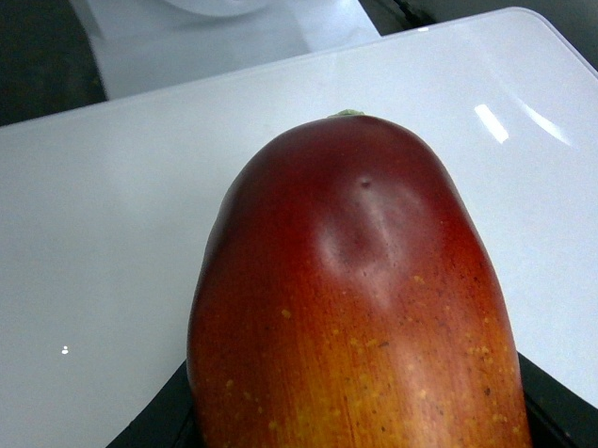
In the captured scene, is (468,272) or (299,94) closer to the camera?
(468,272)

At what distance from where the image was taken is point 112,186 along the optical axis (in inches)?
6.63

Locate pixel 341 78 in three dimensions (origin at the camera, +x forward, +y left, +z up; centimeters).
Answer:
(20.5, -2.3, 7.8)

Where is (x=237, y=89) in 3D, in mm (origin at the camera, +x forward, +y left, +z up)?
(194, 31, 68)

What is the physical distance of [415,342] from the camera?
6.1 cm

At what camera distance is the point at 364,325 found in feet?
0.199

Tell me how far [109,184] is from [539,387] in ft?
0.556

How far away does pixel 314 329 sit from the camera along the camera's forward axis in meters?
0.061

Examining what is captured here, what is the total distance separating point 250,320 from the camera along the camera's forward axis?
6.4 centimetres

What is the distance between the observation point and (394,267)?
0.064 metres

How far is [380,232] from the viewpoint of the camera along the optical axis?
0.066 m

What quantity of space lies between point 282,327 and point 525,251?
15.3 cm

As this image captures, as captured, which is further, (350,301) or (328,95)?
(328,95)

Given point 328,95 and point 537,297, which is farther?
point 328,95

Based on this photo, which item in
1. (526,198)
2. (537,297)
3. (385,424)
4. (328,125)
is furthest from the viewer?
(526,198)

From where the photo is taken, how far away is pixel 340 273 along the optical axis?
0.063 meters

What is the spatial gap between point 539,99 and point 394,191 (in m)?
0.199

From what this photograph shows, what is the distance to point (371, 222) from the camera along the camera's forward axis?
0.219 ft

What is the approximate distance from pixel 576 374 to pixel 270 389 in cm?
14.4

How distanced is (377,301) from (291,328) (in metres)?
0.015

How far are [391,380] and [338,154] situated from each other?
0.138 feet

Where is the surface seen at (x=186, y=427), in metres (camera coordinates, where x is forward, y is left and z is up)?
(0.064, 0.019, -0.035)

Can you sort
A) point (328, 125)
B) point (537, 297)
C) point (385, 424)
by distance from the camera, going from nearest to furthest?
point (385, 424) < point (328, 125) < point (537, 297)
